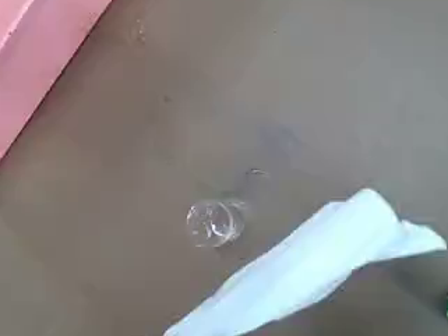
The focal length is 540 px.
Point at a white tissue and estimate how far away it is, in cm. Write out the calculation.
Position in the image: (349, 233)
Edge pixels: (283, 241), (310, 304)
Size in pixels = √((310 - 283)² + (304 - 241)²) = 69 px
Real size ≈ 2.1 cm
Distance = focal length × real size / size in pixels = 540 × 2.1 / 69 = 16.4 cm
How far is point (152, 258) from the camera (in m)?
0.50
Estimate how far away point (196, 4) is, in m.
0.48
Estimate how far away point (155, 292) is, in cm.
50.2
